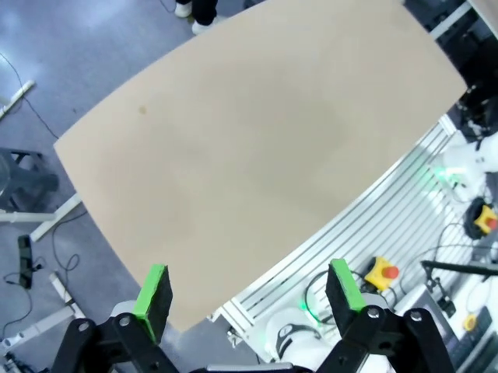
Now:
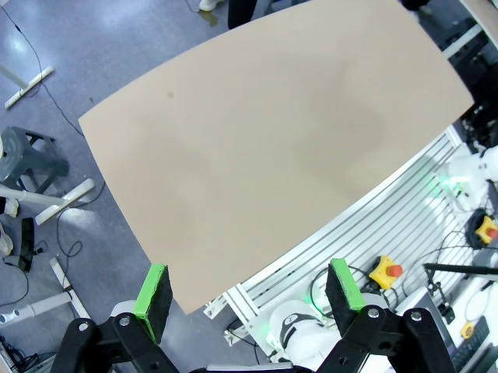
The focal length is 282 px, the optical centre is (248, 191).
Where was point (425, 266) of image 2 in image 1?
[422, 263]
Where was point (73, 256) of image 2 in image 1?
[71, 269]
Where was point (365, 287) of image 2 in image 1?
[362, 289]
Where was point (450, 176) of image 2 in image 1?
[446, 167]
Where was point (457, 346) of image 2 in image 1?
[459, 338]
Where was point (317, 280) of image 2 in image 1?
[312, 287]
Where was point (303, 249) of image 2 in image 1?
[296, 256]
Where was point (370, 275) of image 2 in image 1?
[366, 277]
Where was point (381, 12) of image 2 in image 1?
out of view
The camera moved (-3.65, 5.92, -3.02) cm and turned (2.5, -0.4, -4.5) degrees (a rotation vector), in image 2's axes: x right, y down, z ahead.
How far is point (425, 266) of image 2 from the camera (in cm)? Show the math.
In image 1: (422, 263)
Lens distortion: too large to triangulate
Depth: about 76.6 cm
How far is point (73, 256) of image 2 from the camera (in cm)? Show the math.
In image 1: (71, 269)
Lens distortion: too large to triangulate
Depth: about 145.5 cm
